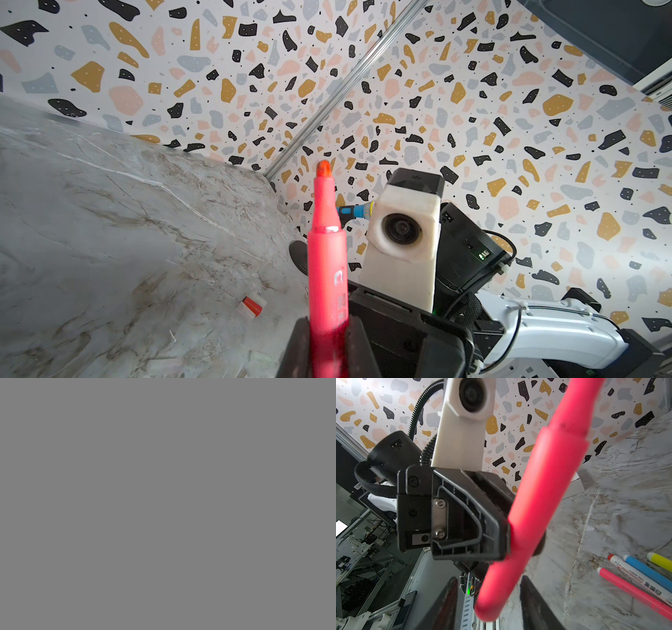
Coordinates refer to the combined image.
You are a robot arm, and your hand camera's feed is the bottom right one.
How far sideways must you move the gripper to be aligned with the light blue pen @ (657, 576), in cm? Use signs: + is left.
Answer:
-26
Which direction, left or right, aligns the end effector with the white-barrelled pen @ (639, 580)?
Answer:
right
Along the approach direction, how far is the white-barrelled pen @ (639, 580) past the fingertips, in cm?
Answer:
9
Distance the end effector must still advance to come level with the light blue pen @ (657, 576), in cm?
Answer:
9
